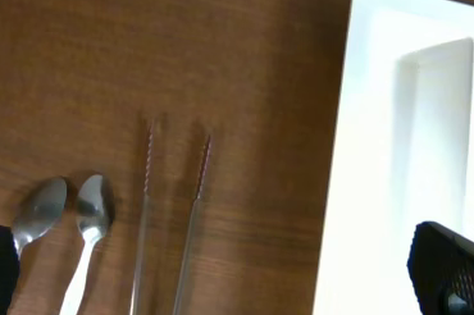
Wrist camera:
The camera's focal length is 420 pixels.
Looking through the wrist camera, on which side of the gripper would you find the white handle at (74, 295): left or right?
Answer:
left
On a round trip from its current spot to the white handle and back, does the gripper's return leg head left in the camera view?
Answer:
no
